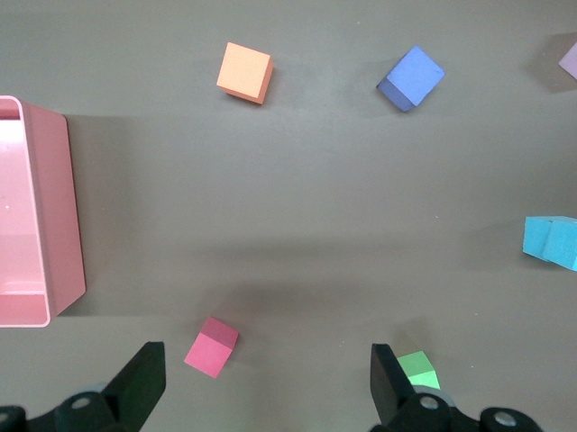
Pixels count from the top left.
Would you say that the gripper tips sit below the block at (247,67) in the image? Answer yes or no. Yes
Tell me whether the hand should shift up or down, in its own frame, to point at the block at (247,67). Up
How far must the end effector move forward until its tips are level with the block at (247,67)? 33.5cm
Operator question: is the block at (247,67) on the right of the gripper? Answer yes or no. No
